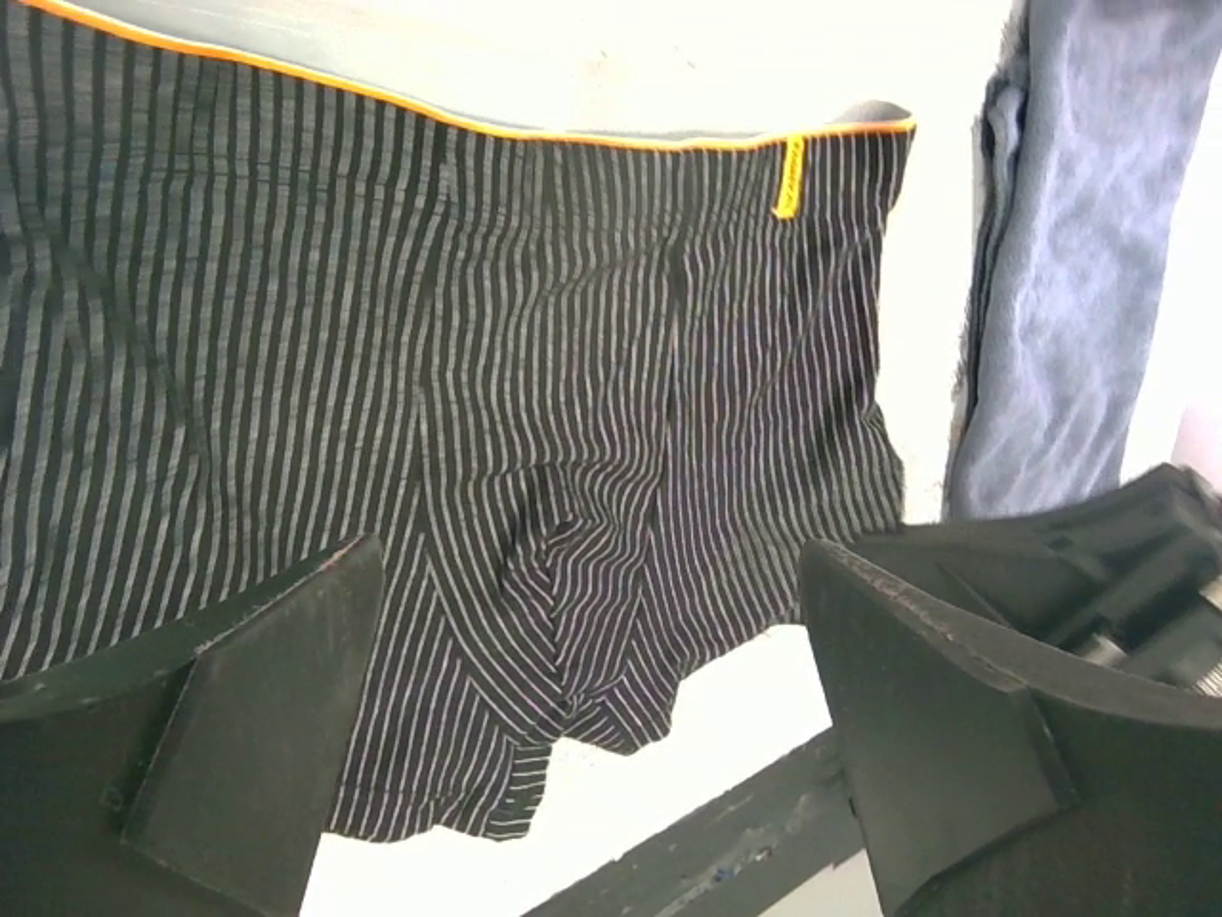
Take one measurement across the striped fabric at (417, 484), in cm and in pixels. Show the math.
Physical size: about 23.4 cm
Endpoints: (367, 837), (468, 131)
Apparent size = sqrt((468 - 367)^2 + (837 - 131)^2) = 713 px
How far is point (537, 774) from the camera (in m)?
0.290
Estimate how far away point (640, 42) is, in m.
0.234
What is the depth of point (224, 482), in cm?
21.1
